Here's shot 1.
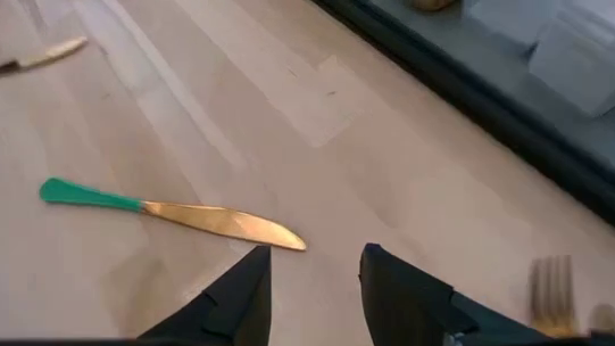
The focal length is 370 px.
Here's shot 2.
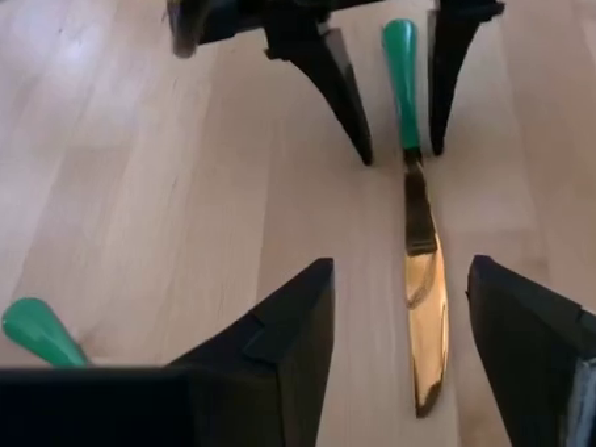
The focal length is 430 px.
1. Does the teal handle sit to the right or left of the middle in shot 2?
right
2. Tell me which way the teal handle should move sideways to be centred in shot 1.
right
